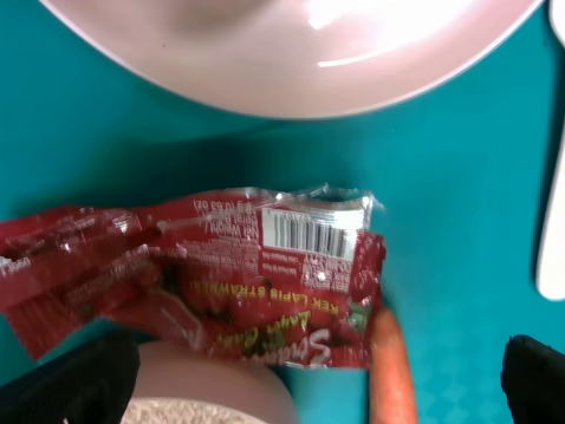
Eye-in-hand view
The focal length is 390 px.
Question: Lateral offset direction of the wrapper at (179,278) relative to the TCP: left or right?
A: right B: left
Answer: B

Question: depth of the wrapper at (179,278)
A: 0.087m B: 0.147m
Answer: B

